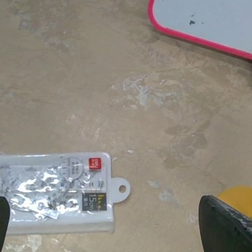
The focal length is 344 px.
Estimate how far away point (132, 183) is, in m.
0.361
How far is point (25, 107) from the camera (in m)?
0.381
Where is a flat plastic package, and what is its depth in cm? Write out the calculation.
Pixel: (27, 194)
Endpoints: (31, 155), (33, 234)
Apparent size = sqrt((33 - 31)**2 + (234 - 155)**2) = 79 px
Real size ~ 8.1 cm
Distance from the camera = focal length * real size / apparent size = 344 * 8.1 / 79 = 35.3 cm
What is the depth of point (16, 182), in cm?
35.2
